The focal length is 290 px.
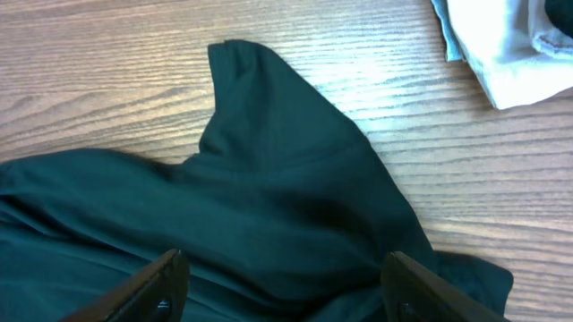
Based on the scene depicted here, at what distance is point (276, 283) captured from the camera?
26.9 cm

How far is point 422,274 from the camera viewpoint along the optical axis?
0.238ft

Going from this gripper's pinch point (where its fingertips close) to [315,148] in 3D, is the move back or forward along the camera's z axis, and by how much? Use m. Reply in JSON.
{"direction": "forward", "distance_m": 0.161}

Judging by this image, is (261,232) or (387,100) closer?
(387,100)

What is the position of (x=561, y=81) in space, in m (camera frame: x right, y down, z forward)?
(0.173, -0.049, 0.180)

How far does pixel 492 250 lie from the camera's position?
234mm

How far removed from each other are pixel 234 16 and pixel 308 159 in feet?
0.488

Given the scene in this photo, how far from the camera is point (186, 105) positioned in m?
0.282

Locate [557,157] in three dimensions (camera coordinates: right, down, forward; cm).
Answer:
(21.0, -0.1, 22.1)

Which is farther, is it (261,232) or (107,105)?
(107,105)

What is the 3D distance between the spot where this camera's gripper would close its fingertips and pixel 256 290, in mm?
201

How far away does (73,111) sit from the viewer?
309mm

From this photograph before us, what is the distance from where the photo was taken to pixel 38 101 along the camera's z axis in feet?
1.045

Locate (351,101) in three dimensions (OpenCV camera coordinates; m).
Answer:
(0.058, -0.050, 0.250)

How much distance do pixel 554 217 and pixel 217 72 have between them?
303mm

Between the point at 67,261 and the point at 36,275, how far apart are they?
4.9cm

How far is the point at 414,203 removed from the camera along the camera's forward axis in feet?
0.803

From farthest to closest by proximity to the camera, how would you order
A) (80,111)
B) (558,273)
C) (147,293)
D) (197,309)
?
1. (80,111)
2. (197,309)
3. (558,273)
4. (147,293)

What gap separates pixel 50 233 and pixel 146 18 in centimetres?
25.5

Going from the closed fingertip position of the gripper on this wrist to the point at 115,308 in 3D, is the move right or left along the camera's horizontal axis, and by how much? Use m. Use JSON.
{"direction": "left", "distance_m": 0.034}

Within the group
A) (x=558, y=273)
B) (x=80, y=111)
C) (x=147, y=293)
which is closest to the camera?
(x=147, y=293)

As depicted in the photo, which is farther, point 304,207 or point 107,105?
point 107,105

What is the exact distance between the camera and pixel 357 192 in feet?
0.823

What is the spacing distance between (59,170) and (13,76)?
0.401 ft

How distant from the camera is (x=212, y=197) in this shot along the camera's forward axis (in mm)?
281

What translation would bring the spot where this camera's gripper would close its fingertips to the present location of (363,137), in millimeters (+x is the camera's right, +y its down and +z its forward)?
(68, -54, 151)

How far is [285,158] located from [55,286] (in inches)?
12.05
